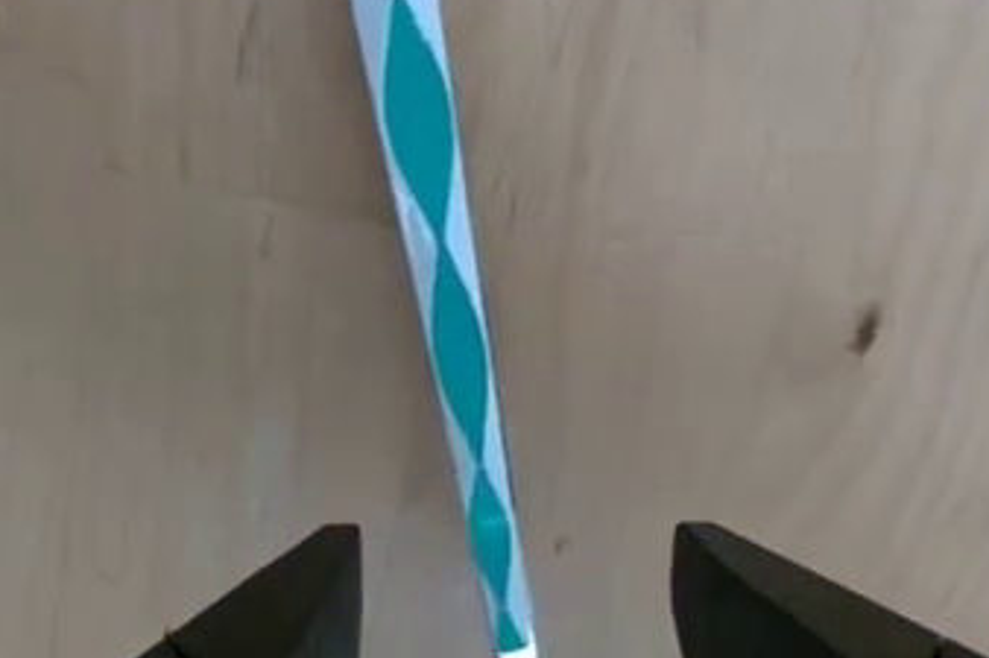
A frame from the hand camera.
The fingertips would draw even with the spoon at (449, 305) after a forward move of 18 mm.
Relative to the jaws, the side-to-side position of the spoon at (449, 305) is 7 mm left.
